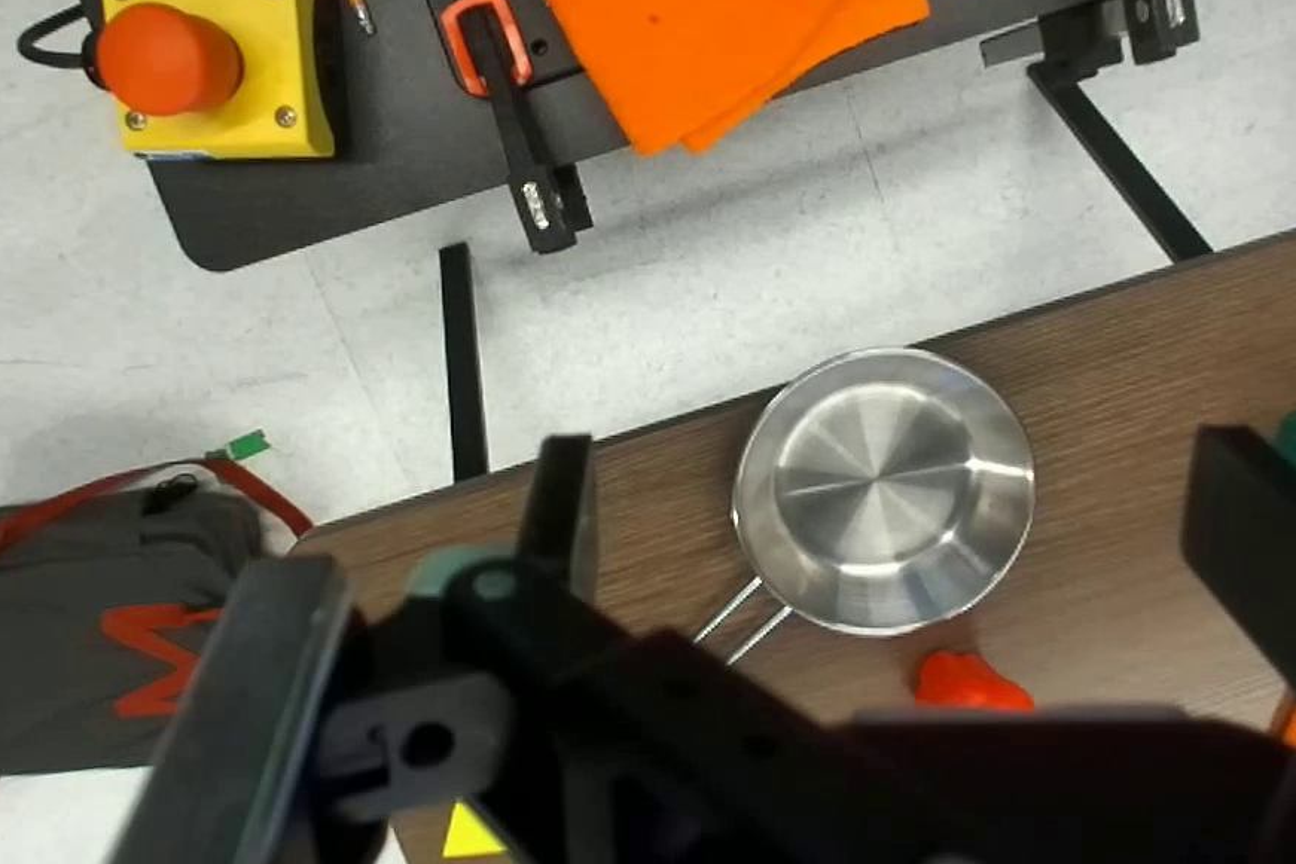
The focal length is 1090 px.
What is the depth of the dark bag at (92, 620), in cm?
109.8
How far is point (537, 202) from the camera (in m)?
0.483
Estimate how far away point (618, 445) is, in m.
0.509
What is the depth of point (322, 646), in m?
0.102
